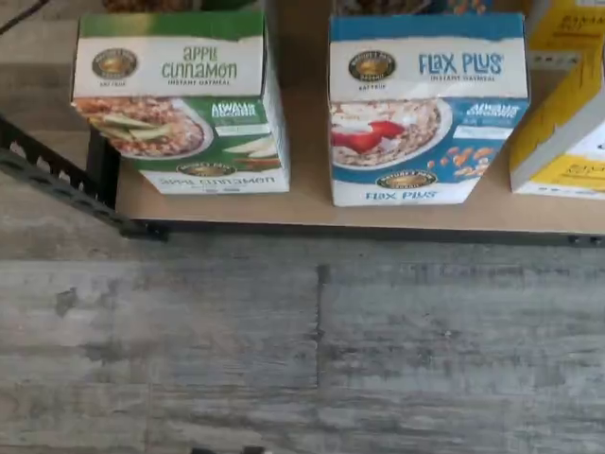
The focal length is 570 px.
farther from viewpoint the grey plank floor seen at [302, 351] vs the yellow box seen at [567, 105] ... the grey plank floor
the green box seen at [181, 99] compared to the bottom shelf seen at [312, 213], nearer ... the green box
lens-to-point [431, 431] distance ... 0.58 metres
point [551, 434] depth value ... 0.58 metres
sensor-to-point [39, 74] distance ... 0.68 metres
